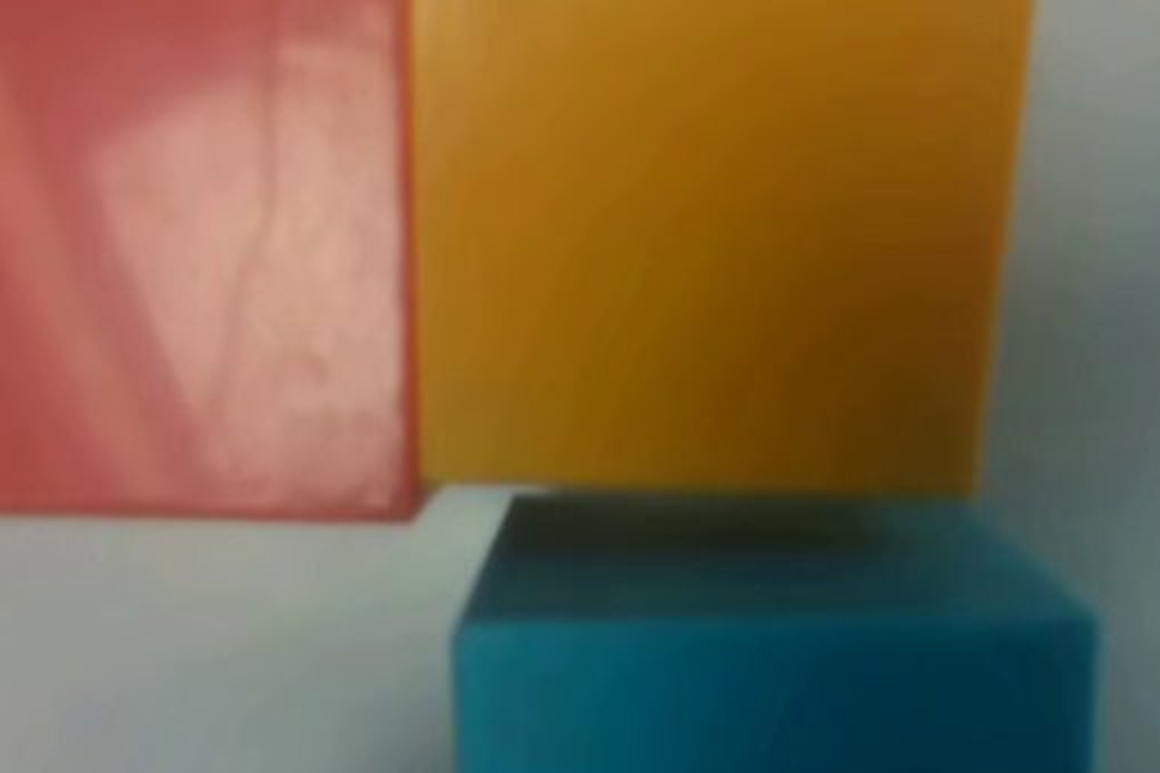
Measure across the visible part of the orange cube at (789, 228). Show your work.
True span ≈ 3.9 cm
Endpoints: (418, 228), (1004, 228)
Span in the image = 1004 - 418 = 586 px
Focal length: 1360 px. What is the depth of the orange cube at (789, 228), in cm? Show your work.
Depth = focal length × true span / span in the image = 1360 × 3.9 / 586 = 9.1 cm
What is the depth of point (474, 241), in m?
0.09
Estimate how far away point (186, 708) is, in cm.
13.2
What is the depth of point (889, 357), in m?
0.09
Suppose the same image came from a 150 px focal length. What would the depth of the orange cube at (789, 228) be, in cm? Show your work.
Depth = focal length × true span / span in the image = 150 × 3.9 / 586 = 1.0 cm
